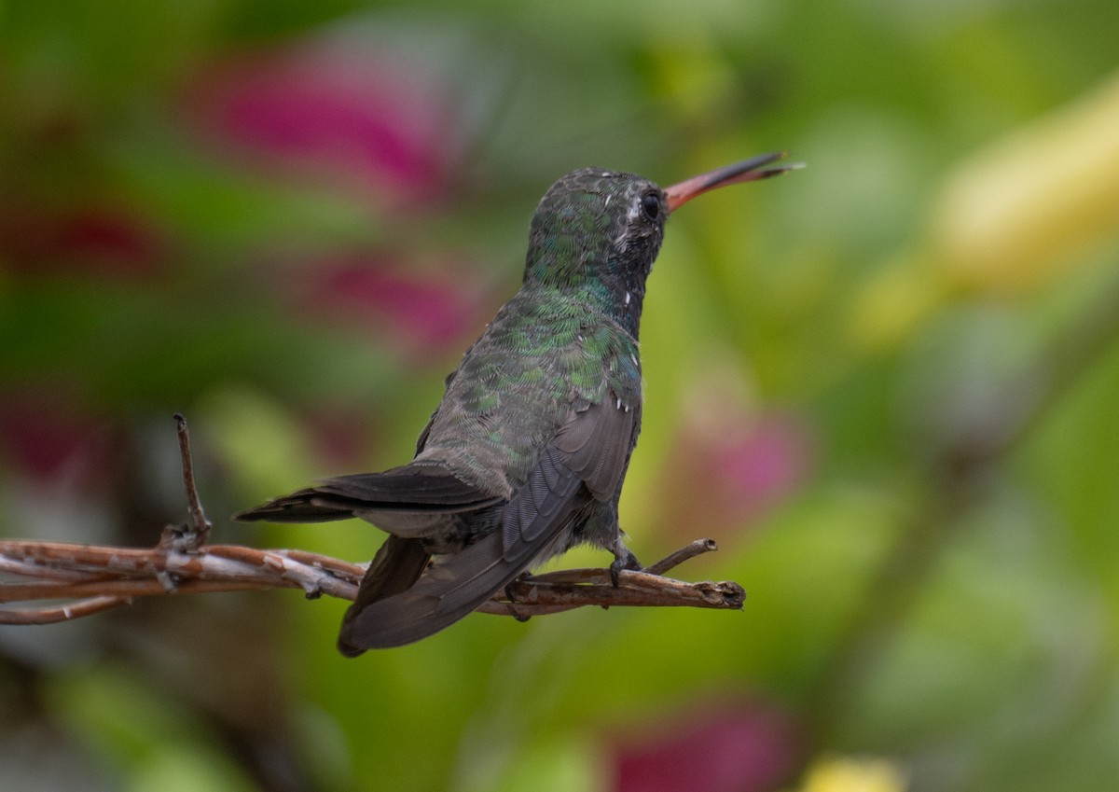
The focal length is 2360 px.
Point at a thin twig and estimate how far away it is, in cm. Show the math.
Position in the image: (190, 488)
Opposite edges: (179, 413), (200, 546)
Size in pixels = sqrt((200 - 179)^2 + (546 - 413)^2) = 135 px
True size: about 1.8 cm
Distance = focal length * true size / size in pixels = 2360 * 1.8 / 135 = 31.5 cm
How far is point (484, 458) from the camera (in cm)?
35.1
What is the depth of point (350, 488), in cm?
30.4
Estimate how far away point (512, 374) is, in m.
0.370
